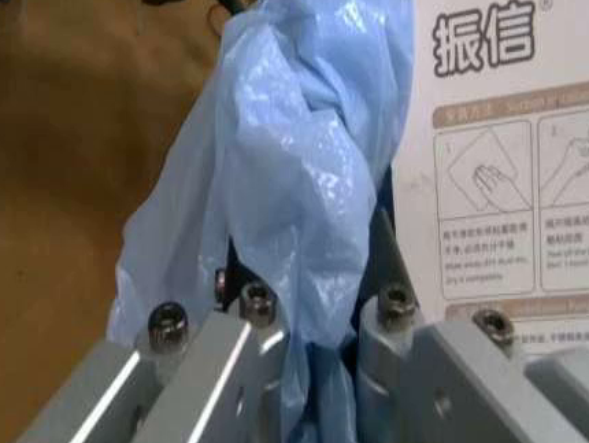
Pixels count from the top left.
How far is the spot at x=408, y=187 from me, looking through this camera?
approximately 11.8 cm
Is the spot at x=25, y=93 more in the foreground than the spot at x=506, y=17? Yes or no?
no
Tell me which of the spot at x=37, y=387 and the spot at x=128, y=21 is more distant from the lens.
the spot at x=128, y=21
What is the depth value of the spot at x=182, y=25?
approximately 150.4 cm
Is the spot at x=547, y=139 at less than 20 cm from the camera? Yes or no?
yes
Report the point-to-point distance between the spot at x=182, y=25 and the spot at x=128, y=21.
approximately 19.9 cm
